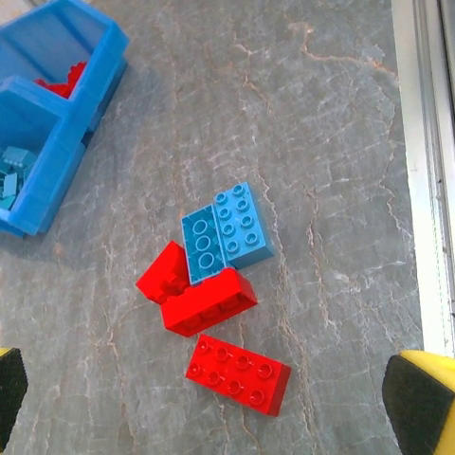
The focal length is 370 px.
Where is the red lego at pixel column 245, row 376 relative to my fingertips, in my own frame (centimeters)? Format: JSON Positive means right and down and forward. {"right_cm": 2.6, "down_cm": 11.5, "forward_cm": 10.2}
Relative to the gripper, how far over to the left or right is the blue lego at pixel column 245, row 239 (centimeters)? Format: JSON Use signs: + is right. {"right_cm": 3.0}
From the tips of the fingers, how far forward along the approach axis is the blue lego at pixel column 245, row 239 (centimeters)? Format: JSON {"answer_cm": 17.8}
